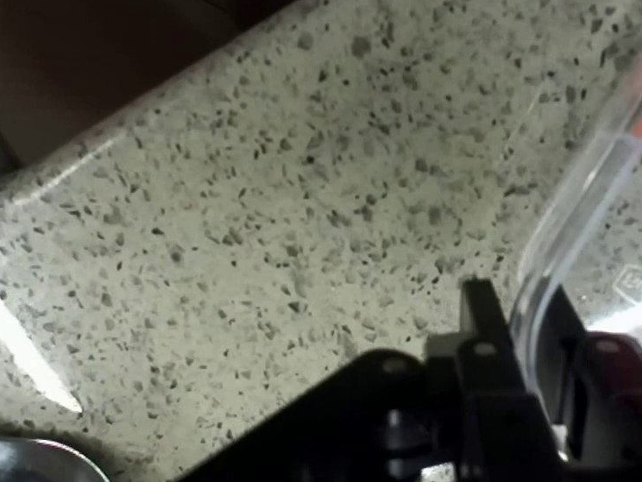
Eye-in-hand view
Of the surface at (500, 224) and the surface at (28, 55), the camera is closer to the surface at (500, 224).
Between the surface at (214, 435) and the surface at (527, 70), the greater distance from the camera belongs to the surface at (214, 435).
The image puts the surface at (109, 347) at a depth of 22 cm.
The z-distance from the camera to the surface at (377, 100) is 20 cm.
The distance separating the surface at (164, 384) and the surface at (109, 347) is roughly 2 cm.
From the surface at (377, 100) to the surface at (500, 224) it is 5 cm.
